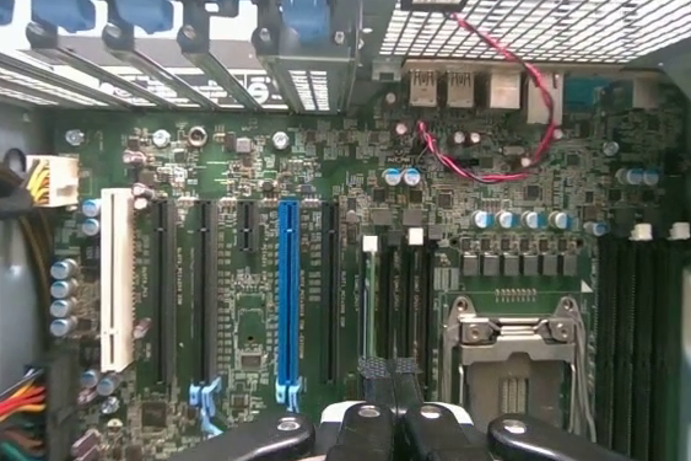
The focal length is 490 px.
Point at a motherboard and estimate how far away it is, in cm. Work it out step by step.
Location: (249, 255)
Endpoints: (56, 298), (598, 250)
Size in the image = sqrt((598 - 56)^2 + (298 - 250)^2) = 544 px
Real size ≈ 27.4 cm
Distance from the camera = focal length * real size / size in the image = 490 * 27.4 / 544 = 24.7 cm
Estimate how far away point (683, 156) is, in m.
0.254
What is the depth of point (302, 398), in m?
0.247
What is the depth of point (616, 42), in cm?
18.4
